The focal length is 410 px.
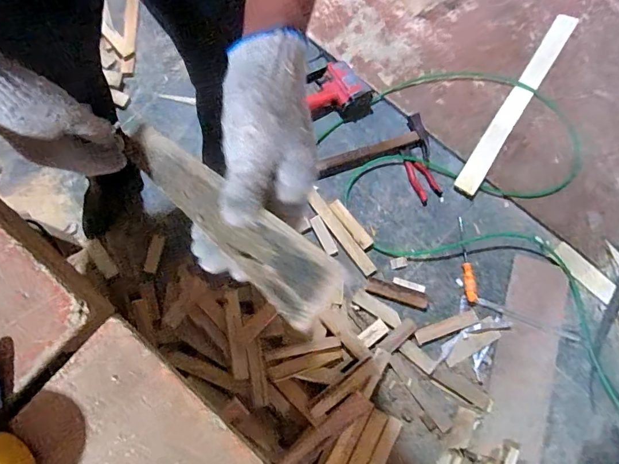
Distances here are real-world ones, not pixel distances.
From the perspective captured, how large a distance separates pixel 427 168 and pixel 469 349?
507 millimetres

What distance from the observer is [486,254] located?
3.797 feet

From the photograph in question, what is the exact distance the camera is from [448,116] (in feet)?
4.087

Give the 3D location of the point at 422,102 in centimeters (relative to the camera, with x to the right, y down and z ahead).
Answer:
(33.1, -38.6, 124.0)

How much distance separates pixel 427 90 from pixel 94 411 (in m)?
1.227

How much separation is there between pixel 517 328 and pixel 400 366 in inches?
12.84

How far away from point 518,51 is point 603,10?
334mm

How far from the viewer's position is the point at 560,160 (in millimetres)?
1277

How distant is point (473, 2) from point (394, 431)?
1301mm

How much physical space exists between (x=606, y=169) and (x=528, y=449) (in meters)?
0.822

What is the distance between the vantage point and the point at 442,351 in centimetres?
107.3

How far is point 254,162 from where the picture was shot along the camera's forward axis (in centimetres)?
26.5

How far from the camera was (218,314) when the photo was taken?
0.988m

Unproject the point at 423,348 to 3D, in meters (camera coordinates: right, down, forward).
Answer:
(0.290, 0.299, 1.070)

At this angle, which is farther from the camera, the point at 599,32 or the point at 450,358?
the point at 599,32

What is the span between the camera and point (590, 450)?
1052 mm

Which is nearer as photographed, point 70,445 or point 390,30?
point 70,445

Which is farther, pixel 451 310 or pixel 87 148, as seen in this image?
pixel 451 310

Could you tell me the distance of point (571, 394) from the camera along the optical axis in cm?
107.7

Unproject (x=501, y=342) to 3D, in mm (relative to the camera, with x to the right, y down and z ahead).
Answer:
(490, 284, 1093)

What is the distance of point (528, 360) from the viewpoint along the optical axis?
1090 mm

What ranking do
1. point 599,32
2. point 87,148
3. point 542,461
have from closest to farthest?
point 87,148, point 542,461, point 599,32

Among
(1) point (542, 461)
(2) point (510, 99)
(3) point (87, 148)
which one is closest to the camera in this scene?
(3) point (87, 148)
